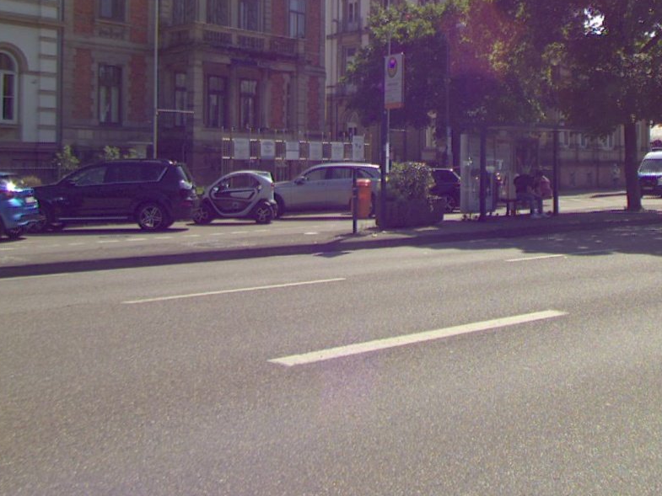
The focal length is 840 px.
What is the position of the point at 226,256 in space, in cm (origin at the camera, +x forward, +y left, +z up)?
(1363, 167, -12)

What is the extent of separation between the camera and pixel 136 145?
97.7 feet

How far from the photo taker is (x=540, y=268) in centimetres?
1123

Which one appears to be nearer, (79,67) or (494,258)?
(494,258)

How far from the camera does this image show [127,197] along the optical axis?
19.9m

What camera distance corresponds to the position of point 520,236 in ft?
57.7

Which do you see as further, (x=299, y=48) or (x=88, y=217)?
(x=299, y=48)

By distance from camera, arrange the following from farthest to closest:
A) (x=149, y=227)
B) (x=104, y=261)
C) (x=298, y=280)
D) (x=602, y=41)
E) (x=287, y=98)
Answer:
(x=287, y=98) → (x=602, y=41) → (x=149, y=227) → (x=104, y=261) → (x=298, y=280)

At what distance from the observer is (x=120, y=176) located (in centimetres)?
2091

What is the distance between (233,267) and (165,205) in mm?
8333

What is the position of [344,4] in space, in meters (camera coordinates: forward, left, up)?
(60.40, -0.97, 17.32)

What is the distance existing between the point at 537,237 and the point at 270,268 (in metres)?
6.88

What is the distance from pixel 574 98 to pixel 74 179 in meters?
14.0

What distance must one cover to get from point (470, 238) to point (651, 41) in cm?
1094

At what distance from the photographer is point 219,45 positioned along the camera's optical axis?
109ft

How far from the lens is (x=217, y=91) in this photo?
3594 cm

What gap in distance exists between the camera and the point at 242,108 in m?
37.3

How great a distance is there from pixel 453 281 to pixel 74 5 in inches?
999

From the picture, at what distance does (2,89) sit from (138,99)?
5160 millimetres

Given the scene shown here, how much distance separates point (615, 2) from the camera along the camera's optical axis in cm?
2145

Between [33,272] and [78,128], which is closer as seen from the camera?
[33,272]

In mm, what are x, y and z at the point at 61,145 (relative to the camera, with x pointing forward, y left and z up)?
(31033, 9926, 3695)

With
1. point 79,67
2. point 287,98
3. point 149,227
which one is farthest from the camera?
point 287,98
